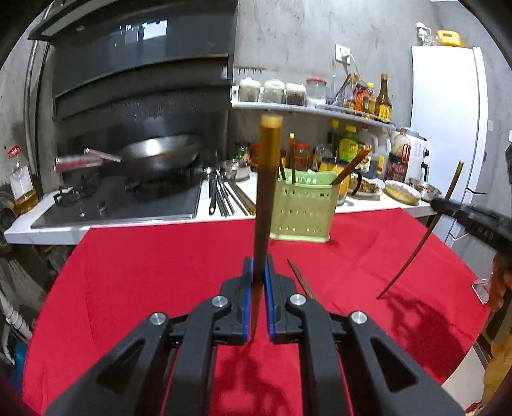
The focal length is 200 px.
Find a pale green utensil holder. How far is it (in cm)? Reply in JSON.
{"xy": [304, 207], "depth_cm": 37.2}
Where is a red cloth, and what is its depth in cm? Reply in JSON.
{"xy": [121, 275], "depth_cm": 28.8}
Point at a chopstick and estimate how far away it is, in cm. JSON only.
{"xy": [367, 149], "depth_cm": 26.5}
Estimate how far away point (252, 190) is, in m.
0.658
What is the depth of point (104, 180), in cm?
70.9
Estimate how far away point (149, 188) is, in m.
0.579
